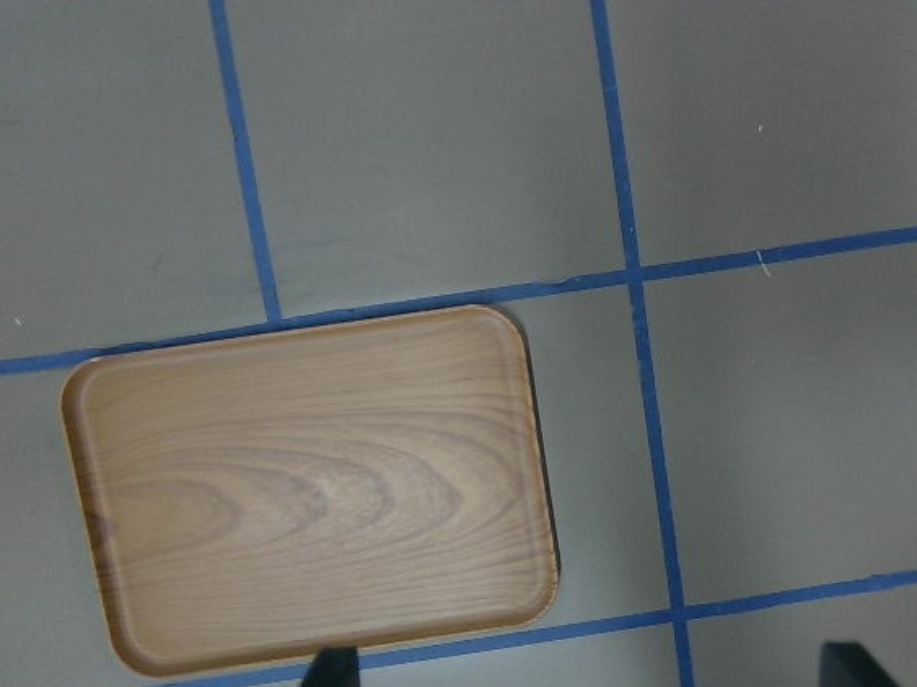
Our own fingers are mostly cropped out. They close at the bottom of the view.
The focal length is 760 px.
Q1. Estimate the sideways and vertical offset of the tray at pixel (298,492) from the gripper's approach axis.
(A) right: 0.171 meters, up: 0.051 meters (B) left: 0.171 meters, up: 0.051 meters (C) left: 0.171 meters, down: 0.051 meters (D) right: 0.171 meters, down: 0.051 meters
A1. C

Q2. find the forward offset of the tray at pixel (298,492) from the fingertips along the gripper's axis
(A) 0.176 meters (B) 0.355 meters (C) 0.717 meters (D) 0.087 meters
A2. B

